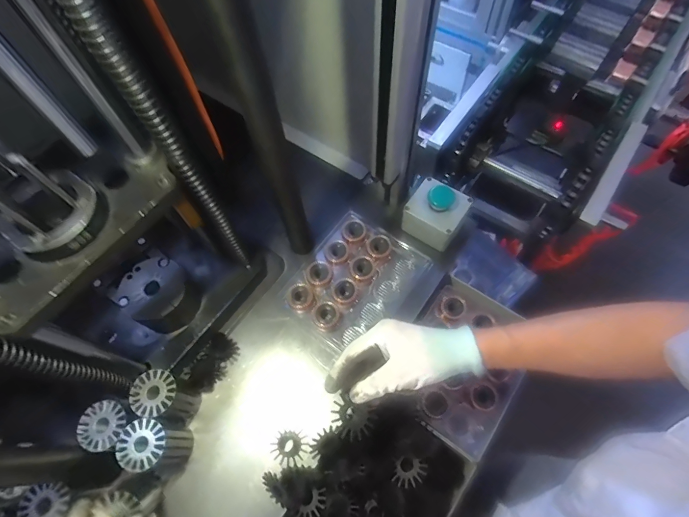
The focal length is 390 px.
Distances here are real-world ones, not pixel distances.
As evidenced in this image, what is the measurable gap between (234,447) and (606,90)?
873 mm

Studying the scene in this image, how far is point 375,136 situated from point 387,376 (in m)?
0.29

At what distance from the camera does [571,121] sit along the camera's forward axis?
0.78 meters

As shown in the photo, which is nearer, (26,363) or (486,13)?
(26,363)

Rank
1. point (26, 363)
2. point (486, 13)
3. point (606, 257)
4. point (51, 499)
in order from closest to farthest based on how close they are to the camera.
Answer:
point (26, 363) → point (51, 499) → point (486, 13) → point (606, 257)

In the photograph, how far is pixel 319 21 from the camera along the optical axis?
0.48 m

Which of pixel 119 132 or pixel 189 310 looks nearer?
pixel 119 132

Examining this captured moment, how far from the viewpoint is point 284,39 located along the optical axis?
54.5cm

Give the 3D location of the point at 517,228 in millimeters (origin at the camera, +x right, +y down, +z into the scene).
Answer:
(589, -101, 1314)

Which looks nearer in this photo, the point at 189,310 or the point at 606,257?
the point at 189,310

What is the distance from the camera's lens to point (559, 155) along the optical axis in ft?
2.72

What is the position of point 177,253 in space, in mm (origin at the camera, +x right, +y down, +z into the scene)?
(-251, -7, 580)

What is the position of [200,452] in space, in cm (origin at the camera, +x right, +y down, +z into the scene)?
(-18.3, 24.6, 49.0)

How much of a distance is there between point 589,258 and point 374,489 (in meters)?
1.32

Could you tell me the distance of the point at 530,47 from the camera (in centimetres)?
68.7

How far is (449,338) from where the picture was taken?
0.39 meters

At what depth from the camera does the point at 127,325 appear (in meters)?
0.53

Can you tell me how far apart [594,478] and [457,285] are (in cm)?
30.7

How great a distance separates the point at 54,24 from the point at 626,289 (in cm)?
173.8

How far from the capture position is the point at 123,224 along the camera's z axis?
1.141ft

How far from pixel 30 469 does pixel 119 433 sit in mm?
83

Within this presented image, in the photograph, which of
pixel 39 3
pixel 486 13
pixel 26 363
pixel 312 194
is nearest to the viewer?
pixel 39 3

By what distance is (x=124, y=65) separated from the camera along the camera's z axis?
0.28m
